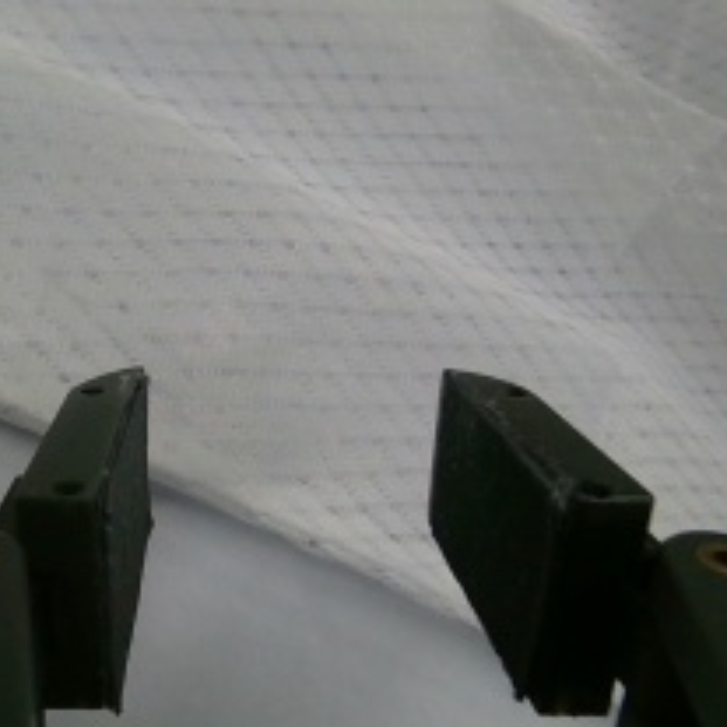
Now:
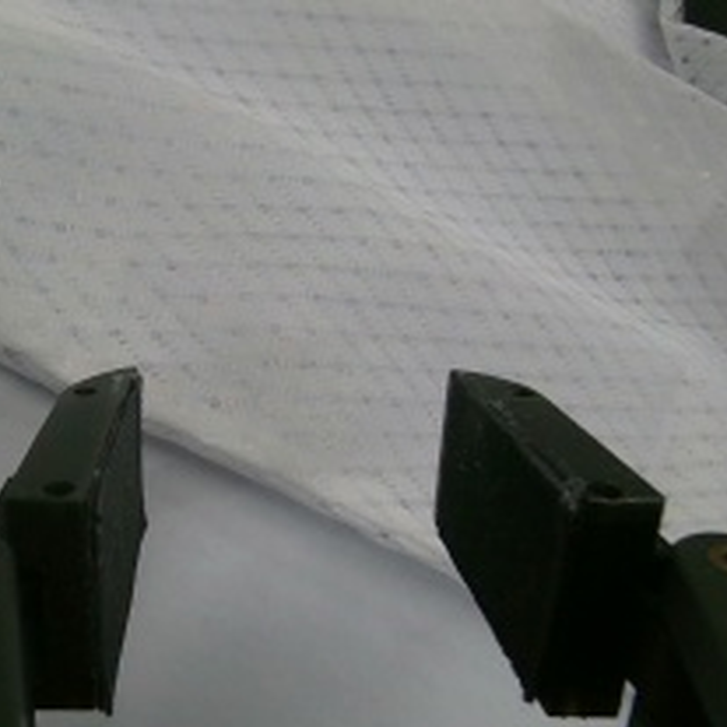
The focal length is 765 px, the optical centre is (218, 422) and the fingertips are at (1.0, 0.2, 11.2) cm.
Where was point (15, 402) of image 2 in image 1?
out of view
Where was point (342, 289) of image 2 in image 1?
[268, 293]
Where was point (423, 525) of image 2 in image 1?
[354, 531]
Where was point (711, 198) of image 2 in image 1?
[658, 191]
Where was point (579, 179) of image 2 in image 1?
[522, 173]
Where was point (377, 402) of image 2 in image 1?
[306, 407]
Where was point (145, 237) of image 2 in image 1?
[63, 245]
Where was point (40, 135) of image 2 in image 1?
out of view
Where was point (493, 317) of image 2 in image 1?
[425, 319]
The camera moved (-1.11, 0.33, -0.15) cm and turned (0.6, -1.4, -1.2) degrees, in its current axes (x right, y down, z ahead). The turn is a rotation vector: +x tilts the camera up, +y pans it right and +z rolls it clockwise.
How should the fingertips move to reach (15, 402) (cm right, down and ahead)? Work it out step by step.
Same point in image 1: out of view, so can't triangulate
Estimated depth ≈ 13.8 cm
Right of the camera = (x - centre x) · depth / focal length = (15 - 218) · 13.8 / 765 = -3.7 cm
Down from the camera = (y - centre y) · depth / focal length = (402 - 422) · 13.8 / 765 = -0.4 cm
From the fingertips = (right, down, depth) - fingertips = (-3.7, -0.4, 13.8) - (1.0, 0.2, 11.2) = (-4.7, -0.6, 2.6) cm
Between the fingers? no
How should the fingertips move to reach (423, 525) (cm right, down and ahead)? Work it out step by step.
Same point in image 1: (354, 531)
Lens distortion: small
Corrected for the turn = (354, 531) rotated by (-0.6, 1.4, 1.2) degrees = (371, 543)
Shift in x = 371 - 423 = -52 px
Pixels from centre = 371 - 218 = 153 px
Depth = (focal length · move right - pixels from centre · move ahead) / shift = (765 · (-1.11) - 153 · (-0.15)) / (-52) = (-849.15 - (-22.95)) / (-52) = -826.2 / (-52) = 15.9 cm
Right of the camera = (x - centre x) · depth / focal length = (423 - 218) · 15.9 / 765 = 4.3 cm
Down from the camera = (y - centre y) · depth / focal length = (525 - 422) · 15.9 / 765 = 2.1 cm
From the fingertips = (right, down, depth) - fingertips = (4.3, 2.1, 15.9) - (1.0, 0.2, 11.2) = (3.3, 1.9, 4.7) cm
Between the fingers? no
